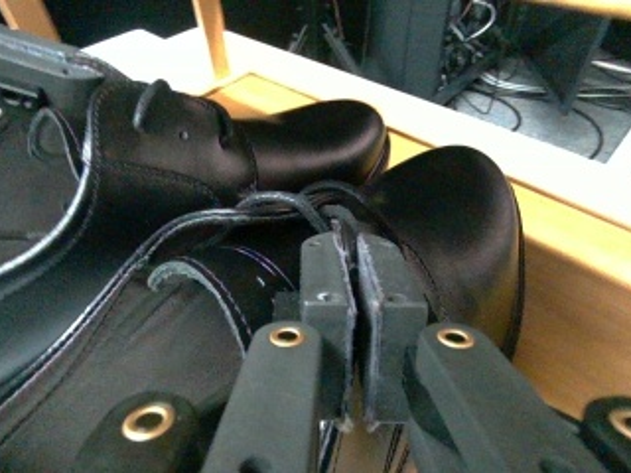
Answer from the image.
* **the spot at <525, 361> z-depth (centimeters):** 20.3
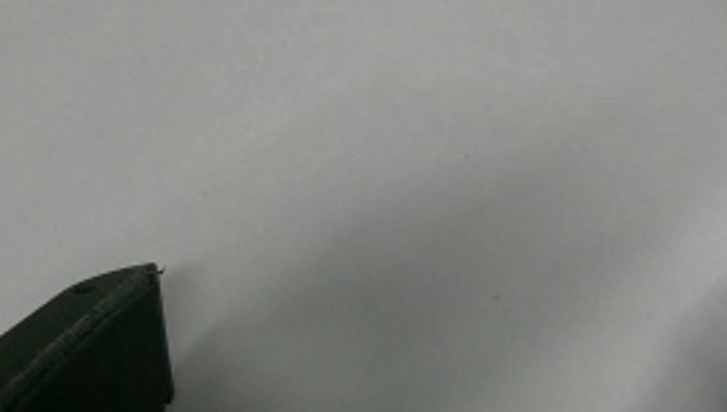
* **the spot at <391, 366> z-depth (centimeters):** 10.9
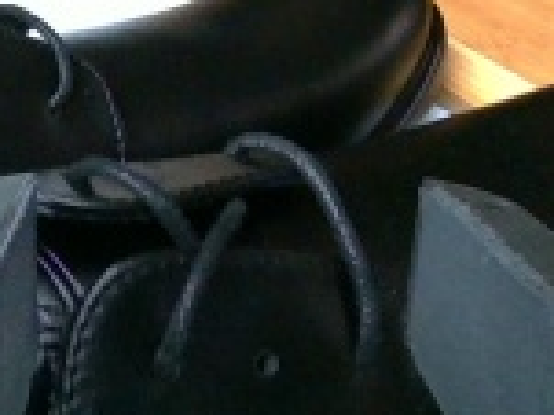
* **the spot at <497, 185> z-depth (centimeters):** 17.4
